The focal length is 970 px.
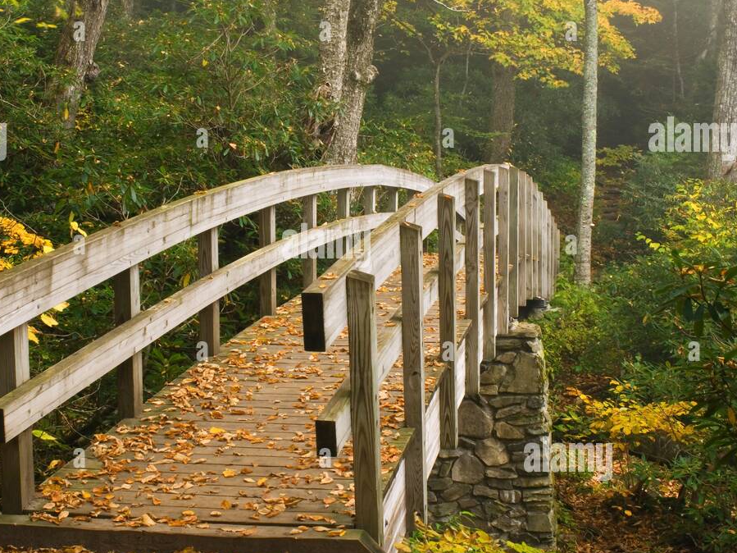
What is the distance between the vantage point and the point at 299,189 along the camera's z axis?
8168mm

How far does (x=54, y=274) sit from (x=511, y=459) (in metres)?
6.03

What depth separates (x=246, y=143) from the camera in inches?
382

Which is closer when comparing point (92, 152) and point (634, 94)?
point (92, 152)

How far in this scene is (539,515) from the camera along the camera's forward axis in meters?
9.34

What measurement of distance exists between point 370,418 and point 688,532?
7.22 metres

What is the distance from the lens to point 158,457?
501 centimetres

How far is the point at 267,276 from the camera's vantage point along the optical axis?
8.37m

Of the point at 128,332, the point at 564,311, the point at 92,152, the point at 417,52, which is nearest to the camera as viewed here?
the point at 128,332

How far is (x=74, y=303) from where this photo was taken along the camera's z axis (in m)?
7.34

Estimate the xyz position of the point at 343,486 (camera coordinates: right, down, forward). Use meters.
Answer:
(-0.12, 1.00, 4.60)

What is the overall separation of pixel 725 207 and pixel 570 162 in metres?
8.15

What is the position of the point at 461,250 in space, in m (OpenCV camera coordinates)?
(0.71, -0.20, 7.47)

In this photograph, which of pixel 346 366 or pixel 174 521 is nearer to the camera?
pixel 174 521

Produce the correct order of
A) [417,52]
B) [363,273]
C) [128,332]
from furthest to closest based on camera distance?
[417,52], [128,332], [363,273]

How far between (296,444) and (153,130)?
17.8 ft

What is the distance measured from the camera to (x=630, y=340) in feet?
48.6

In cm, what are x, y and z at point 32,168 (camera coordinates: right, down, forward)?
(-330, -106, 938)

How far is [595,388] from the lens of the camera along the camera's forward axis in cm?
1489

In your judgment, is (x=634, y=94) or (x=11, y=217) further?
(x=634, y=94)

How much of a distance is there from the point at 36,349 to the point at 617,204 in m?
19.1

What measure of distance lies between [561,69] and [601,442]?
15515mm

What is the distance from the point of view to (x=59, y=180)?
882 cm
